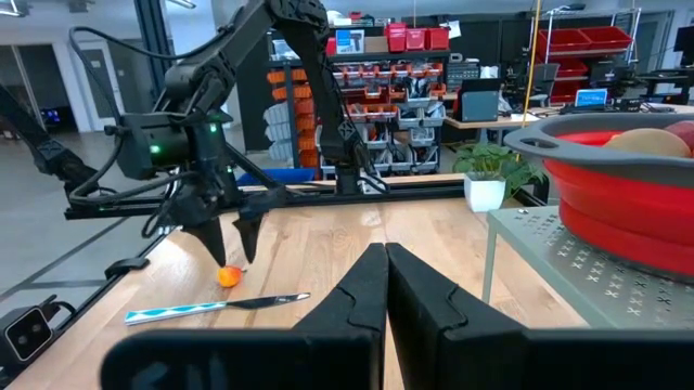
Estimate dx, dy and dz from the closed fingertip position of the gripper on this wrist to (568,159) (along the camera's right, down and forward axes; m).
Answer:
(0.110, -0.039, 0.082)

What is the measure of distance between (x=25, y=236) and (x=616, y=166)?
12.953 feet

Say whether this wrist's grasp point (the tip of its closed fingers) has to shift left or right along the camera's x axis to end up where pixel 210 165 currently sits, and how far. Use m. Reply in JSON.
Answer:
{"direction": "left", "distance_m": 0.187}

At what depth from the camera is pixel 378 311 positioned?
64 mm

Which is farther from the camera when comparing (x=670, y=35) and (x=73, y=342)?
(x=670, y=35)

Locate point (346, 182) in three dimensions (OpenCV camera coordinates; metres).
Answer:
(-0.004, -0.033, 0.793)

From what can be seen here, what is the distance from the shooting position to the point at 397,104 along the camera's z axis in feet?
7.85

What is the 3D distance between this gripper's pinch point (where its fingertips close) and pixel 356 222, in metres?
0.59

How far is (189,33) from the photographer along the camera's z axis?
4666mm

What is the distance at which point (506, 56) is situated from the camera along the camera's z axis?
455.5cm

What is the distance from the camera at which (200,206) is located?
425 millimetres

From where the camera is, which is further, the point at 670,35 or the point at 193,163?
the point at 670,35

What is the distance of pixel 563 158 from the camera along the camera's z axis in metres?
0.19

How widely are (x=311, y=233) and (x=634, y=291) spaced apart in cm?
51.9

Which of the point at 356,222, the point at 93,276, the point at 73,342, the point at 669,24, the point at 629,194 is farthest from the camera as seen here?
the point at 669,24

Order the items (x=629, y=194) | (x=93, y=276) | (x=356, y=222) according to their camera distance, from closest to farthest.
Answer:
(x=629, y=194)
(x=356, y=222)
(x=93, y=276)

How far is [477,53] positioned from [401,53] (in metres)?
2.82

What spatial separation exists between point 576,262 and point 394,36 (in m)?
2.29

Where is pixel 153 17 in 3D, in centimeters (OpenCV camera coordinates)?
(-36.8, -33.9, 65.8)

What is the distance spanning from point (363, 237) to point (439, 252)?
0.451 ft

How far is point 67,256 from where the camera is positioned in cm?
248.7

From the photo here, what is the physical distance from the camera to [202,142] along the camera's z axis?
0.45 metres

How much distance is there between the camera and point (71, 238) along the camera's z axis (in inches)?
110.97

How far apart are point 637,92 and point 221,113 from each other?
362.2 cm

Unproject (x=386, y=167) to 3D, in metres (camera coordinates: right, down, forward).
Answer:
(0.270, -0.210, 2.482)

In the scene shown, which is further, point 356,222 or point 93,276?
point 93,276

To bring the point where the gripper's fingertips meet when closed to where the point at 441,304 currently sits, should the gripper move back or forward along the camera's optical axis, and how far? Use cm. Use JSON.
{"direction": "back", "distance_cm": 4.3}
